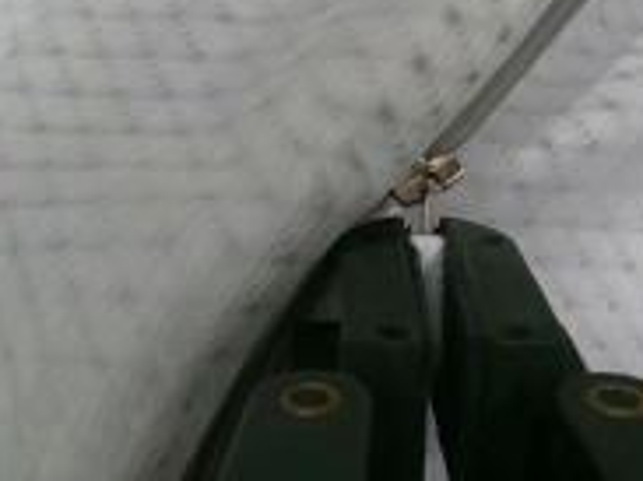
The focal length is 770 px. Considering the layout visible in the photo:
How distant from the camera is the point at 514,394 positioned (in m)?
0.07

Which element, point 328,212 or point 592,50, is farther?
point 592,50

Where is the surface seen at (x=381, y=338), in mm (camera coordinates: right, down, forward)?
(6, 10, 77)

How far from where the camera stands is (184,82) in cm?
11.8

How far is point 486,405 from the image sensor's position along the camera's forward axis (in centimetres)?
7.4

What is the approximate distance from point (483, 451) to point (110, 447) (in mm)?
51

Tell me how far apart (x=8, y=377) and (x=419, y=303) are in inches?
2.26

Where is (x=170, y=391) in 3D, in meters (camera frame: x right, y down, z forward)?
(-0.020, 0.020, 0.101)

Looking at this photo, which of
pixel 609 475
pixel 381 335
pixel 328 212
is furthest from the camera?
pixel 328 212

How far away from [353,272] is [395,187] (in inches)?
0.77

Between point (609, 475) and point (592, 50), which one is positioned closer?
point (609, 475)

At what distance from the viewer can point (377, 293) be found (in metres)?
0.09

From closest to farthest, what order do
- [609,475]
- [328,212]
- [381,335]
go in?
[609,475] → [381,335] → [328,212]

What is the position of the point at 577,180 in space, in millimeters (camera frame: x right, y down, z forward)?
(41, -10, 121)

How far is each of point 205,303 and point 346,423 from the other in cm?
3.9

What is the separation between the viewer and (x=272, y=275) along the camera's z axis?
10.1 centimetres

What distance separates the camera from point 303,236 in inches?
3.96

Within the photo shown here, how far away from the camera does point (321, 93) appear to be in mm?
106

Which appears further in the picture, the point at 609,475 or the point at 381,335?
the point at 381,335

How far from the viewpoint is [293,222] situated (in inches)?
3.95

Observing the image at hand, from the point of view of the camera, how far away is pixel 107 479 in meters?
0.10

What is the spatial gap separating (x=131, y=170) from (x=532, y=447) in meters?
0.07

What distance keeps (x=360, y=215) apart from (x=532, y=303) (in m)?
0.03
